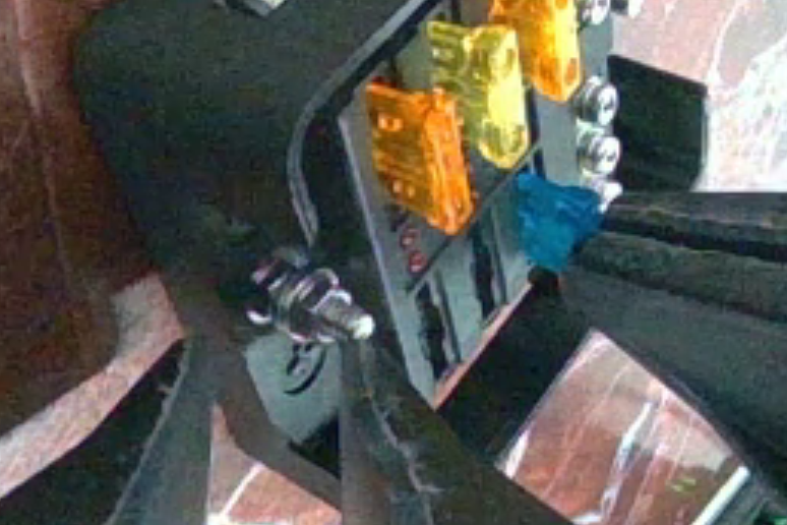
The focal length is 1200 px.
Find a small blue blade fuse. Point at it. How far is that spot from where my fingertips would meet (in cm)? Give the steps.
Where the fingertips would meet: at (228, 352), depth ≈ 15.0 cm
Small blue blade fuse: at (556, 212), depth ≈ 16.6 cm
Ahead = object depth − fingertip depth = 16.6 − 15.0 = 1.6 cm
Right of the fingertips ≈ 4.5 cm
Down from the fingertips ≈ -1.7 cm
Straight-line distance = √(ahead² + right² + down²) = √(1.6² + 4.5² + (-1.7)²) = 5.1 cm
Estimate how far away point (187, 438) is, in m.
0.133
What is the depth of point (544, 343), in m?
0.189
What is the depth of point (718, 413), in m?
0.160
